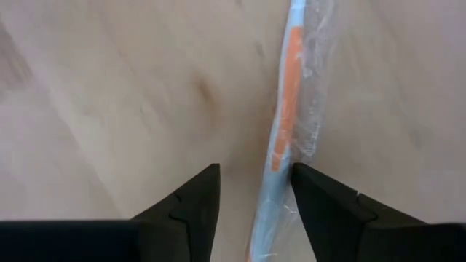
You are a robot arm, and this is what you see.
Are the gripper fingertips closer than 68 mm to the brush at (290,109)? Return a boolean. True
